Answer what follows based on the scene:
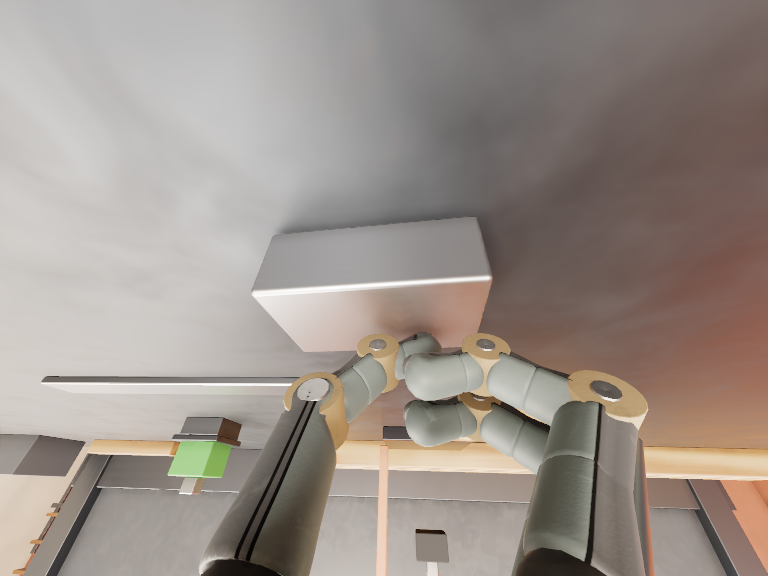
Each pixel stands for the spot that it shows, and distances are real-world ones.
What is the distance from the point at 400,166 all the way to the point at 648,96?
0.211 ft

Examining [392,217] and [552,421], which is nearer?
[552,421]

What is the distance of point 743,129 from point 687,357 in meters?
0.19

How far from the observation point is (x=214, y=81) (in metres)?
0.07

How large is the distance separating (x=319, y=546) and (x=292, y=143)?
897mm

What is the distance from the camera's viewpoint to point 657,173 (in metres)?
0.09

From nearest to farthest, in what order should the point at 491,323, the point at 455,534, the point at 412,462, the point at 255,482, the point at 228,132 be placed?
the point at 255,482 → the point at 228,132 → the point at 491,323 → the point at 412,462 → the point at 455,534

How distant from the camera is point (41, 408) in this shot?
0.40 m

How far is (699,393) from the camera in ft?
0.85

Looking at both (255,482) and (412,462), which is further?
(412,462)

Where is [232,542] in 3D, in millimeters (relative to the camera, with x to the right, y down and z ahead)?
(-26, 43, 46)

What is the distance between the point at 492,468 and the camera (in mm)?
529

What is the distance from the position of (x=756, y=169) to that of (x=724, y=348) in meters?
0.17

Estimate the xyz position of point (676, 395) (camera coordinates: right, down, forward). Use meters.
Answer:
(0.286, 0.105, 0.266)

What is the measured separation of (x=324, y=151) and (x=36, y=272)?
0.545ft

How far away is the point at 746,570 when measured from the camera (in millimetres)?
570

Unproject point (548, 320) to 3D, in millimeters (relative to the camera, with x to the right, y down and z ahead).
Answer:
(95, 19, 158)

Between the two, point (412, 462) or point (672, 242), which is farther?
point (412, 462)

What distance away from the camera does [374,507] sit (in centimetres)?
69.9

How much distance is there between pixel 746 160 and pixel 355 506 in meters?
0.88

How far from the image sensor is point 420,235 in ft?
0.32

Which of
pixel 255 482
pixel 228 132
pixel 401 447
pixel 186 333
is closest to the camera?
pixel 255 482

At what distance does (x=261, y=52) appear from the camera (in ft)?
0.21
